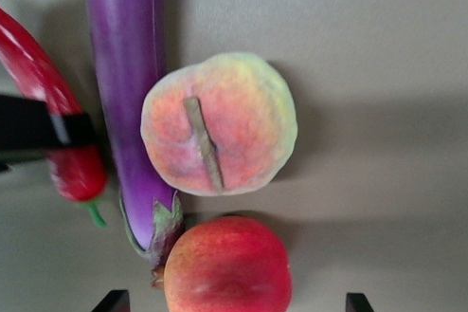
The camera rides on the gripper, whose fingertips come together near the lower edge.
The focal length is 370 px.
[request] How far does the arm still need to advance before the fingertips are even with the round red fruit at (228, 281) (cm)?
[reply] 3.2 cm in the pointing direction.
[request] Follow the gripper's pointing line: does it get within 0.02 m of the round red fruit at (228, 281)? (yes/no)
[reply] Yes
